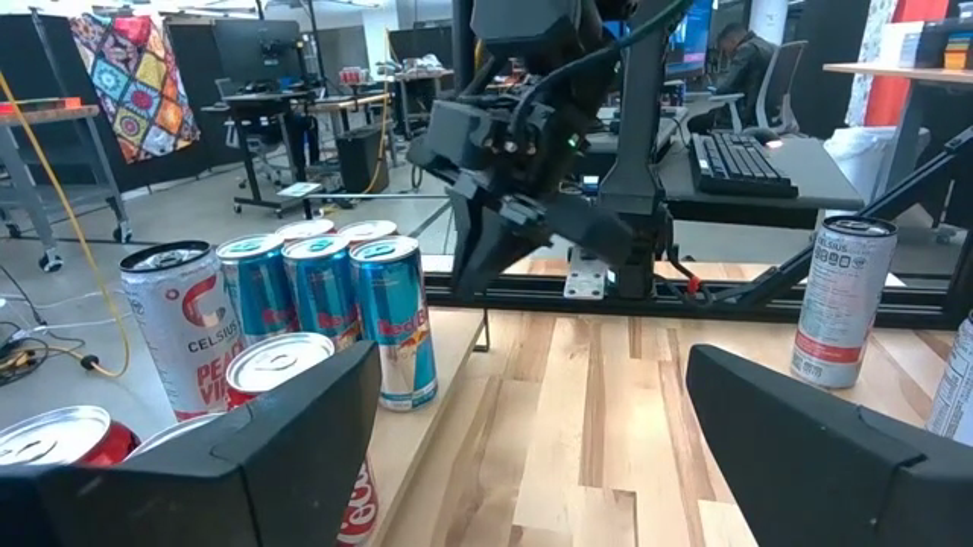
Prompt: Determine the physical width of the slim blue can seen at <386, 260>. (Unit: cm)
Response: 5.0 centimetres.

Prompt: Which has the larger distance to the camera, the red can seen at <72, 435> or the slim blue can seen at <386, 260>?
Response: The slim blue can.

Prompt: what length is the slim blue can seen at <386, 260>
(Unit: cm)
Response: 14.0 centimetres.

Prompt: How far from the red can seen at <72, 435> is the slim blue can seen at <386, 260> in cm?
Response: 19.8 centimetres.

